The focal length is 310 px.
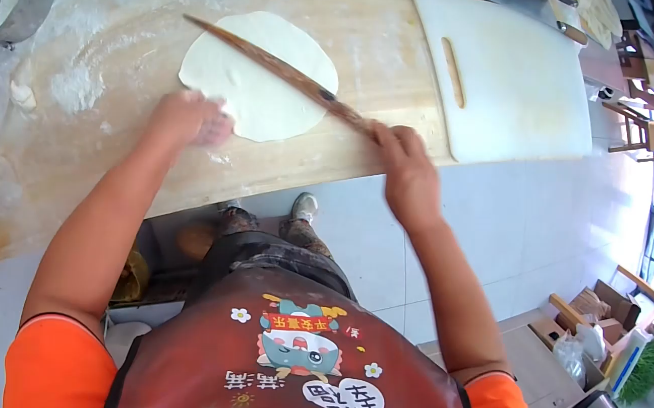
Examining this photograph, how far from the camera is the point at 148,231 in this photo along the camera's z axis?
117.0cm

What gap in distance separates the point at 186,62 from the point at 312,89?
0.19 meters

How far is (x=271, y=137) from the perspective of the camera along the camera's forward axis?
0.43m

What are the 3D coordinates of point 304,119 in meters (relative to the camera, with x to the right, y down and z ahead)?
(-0.028, -0.122, 0.437)

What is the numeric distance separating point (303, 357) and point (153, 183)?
9.60 inches

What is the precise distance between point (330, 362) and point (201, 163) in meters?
0.33

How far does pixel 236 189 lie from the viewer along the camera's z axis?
44.0 centimetres

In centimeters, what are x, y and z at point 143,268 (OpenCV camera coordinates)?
(-69.0, 23.4, 100.6)

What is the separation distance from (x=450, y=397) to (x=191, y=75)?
1.634 ft

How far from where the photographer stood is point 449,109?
463 mm

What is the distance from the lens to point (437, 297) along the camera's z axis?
0.38 metres

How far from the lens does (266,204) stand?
1185 mm

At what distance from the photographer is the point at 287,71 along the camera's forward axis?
39.9 cm

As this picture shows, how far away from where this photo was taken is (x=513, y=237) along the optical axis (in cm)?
140.1

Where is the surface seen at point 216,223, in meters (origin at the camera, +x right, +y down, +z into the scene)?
(-0.395, 0.065, 1.066)

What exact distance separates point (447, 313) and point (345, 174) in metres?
0.25

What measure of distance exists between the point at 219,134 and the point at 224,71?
3.81 inches

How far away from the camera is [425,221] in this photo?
383 millimetres
